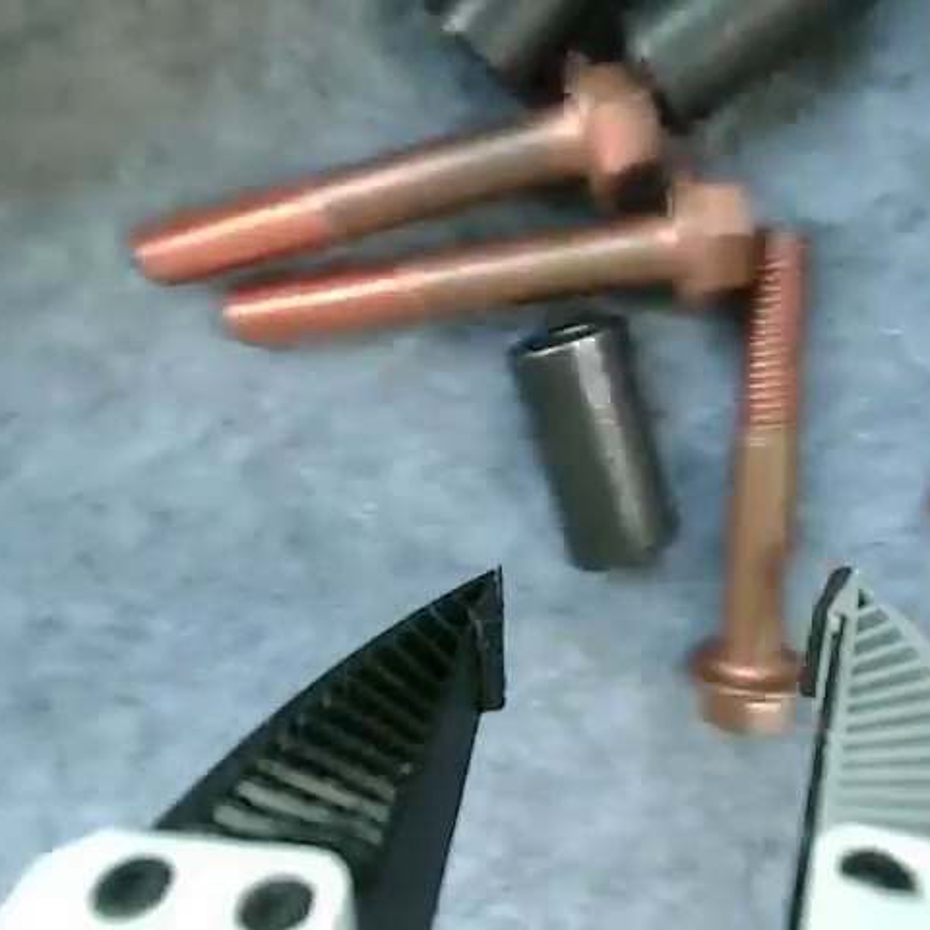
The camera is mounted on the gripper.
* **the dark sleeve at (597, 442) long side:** 3.6 centimeters
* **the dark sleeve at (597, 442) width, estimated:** 1.6 centimeters
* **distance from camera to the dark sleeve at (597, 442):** 11.8 centimeters
